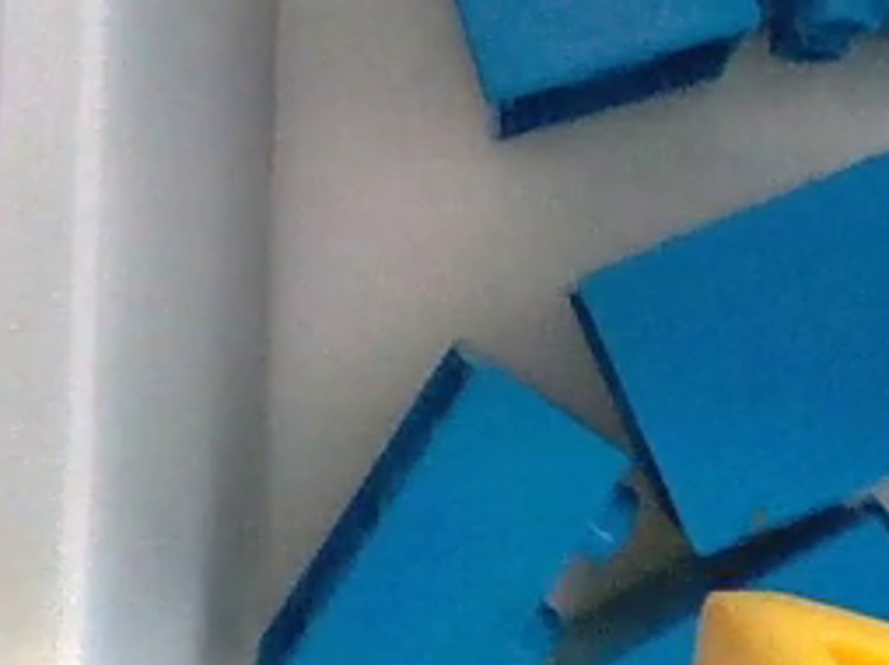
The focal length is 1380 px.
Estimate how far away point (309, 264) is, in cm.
18.7
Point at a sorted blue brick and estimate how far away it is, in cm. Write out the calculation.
Pixel: (810, 344)
Edges: (755, 207), (879, 482)
Apparent size = sqrt((879 - 755)^2 + (482 - 207)^2) = 302 px
True size: about 3.1 cm
Distance = focal length * true size / apparent size = 1380 * 3.1 / 302 = 14.2 cm
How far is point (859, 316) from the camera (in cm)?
14.6
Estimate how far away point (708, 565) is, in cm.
15.6
